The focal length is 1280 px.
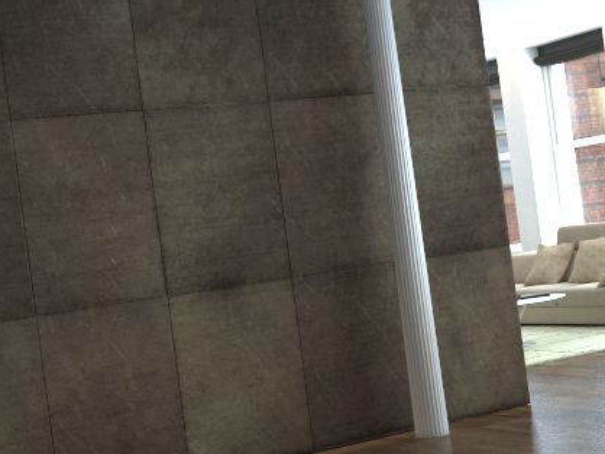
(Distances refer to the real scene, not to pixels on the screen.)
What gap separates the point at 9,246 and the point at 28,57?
3.21ft

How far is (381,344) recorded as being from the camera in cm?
747

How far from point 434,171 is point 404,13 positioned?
962 mm

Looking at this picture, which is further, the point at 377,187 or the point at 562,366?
the point at 562,366

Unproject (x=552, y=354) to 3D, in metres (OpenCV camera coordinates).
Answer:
(1.97, 1.01, 10.10)

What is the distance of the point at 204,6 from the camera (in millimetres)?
7084

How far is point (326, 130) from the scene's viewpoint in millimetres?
7392

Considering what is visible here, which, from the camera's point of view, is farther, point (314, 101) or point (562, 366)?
point (562, 366)

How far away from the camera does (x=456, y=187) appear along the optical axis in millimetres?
7788

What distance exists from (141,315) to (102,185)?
716 millimetres

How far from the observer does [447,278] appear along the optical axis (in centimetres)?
772

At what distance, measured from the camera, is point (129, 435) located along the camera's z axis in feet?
22.1

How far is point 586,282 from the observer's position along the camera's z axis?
40.6 ft

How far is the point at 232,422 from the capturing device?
7.01 meters

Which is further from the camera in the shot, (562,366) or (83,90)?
(562,366)

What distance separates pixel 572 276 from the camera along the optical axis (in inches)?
493

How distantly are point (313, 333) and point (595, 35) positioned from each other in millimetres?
7777

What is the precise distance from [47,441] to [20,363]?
1.38 ft

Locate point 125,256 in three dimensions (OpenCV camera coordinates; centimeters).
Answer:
(-93, 16, 678)

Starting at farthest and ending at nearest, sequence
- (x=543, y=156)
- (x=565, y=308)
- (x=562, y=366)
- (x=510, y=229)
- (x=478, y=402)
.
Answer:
(x=510, y=229) > (x=543, y=156) > (x=565, y=308) > (x=562, y=366) > (x=478, y=402)

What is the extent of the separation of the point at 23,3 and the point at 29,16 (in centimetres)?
7

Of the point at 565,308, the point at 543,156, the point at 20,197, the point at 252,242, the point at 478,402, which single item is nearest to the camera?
the point at 20,197

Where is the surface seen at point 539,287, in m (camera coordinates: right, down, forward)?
(2.34, 0.59, 12.63)
